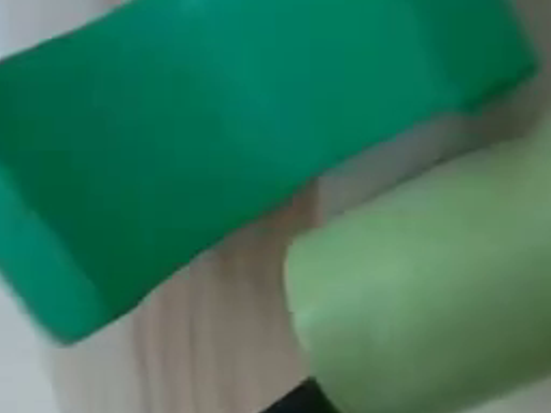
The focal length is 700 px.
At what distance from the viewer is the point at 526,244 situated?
0.239 feet

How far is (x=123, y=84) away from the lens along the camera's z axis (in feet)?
0.279

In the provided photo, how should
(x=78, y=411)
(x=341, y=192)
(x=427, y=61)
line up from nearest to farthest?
(x=427, y=61) < (x=341, y=192) < (x=78, y=411)

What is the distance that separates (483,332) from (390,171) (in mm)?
26

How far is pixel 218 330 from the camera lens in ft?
0.342

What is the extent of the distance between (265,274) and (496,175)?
3.7cm

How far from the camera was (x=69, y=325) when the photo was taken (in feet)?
0.288

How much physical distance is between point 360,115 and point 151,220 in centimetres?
2.8

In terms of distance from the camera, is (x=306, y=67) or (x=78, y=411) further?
(x=78, y=411)

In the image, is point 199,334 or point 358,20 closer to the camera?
point 358,20

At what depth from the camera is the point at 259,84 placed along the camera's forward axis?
8.2 centimetres

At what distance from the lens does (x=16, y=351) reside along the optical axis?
4.49 inches

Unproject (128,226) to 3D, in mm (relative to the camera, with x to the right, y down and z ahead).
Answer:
(-16, 3, 86)

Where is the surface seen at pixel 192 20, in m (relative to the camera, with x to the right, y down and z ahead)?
(-0.009, -0.021, 0.083)

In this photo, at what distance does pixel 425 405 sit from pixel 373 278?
0.017 m

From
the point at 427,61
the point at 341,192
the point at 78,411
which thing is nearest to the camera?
the point at 427,61

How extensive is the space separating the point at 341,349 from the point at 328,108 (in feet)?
0.090

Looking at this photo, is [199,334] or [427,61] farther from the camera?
[199,334]

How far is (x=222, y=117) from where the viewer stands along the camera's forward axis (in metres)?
0.085

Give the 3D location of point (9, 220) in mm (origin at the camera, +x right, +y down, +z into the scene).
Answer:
(-28, 2, 85)

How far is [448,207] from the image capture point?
78mm

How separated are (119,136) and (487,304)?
0.149ft

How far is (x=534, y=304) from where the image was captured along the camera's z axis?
0.074 meters
